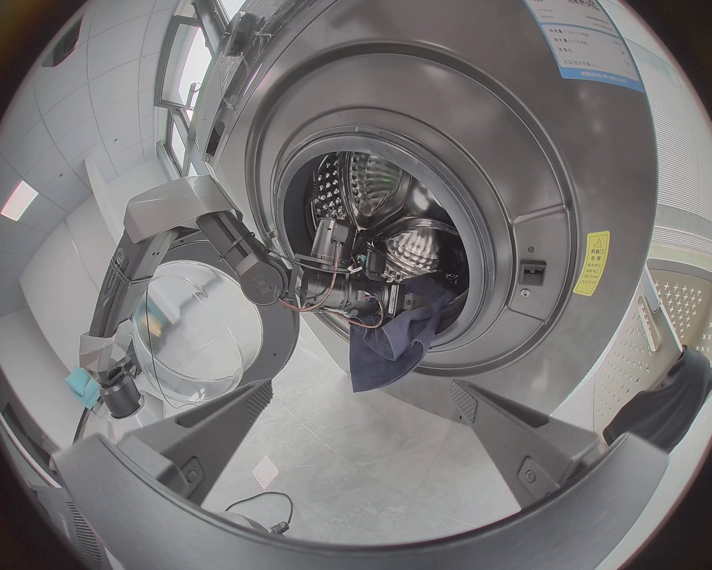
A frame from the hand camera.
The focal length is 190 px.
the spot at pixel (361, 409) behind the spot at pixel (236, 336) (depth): 162 mm
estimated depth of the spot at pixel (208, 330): 341 mm
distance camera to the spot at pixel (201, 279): 304 mm
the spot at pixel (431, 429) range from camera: 408 mm
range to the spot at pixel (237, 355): 387 mm
